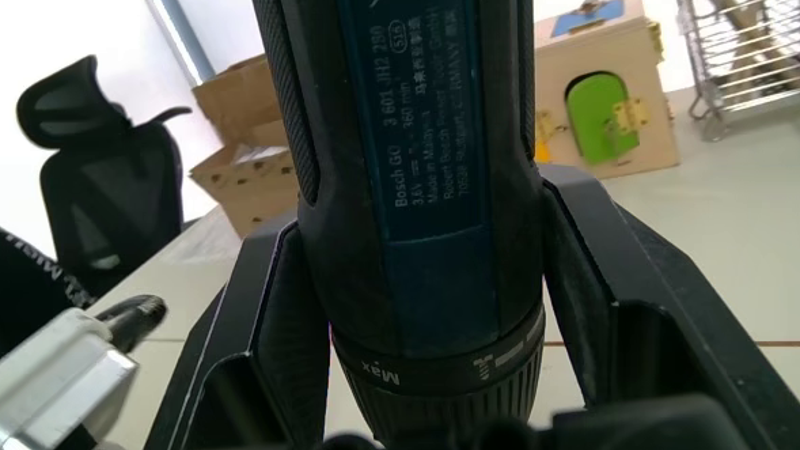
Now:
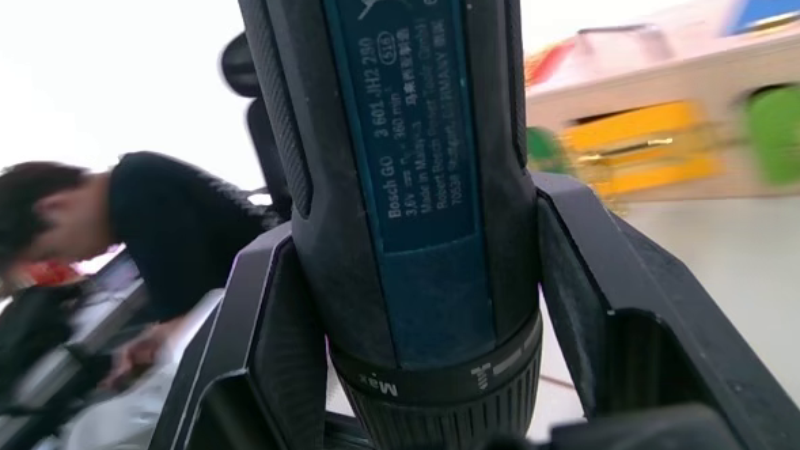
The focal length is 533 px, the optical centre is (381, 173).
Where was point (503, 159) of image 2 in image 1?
on the gripper
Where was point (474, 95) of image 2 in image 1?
on the gripper
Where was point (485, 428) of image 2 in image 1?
on the gripper
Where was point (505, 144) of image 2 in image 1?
on the gripper
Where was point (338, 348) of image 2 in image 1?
on the gripper
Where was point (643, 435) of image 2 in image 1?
on the gripper
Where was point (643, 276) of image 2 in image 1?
on the gripper
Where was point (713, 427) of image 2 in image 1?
on the gripper
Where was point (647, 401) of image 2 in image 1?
on the gripper
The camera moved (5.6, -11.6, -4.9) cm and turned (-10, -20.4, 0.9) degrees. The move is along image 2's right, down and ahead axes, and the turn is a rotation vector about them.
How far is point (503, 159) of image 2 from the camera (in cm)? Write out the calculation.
In image 1: it moves with the camera, so can't triangulate
Depth by eye ≈ 6.8 cm
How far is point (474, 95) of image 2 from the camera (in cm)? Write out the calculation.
In image 1: it moves with the camera, so can't triangulate
Depth by eye ≈ 6.3 cm
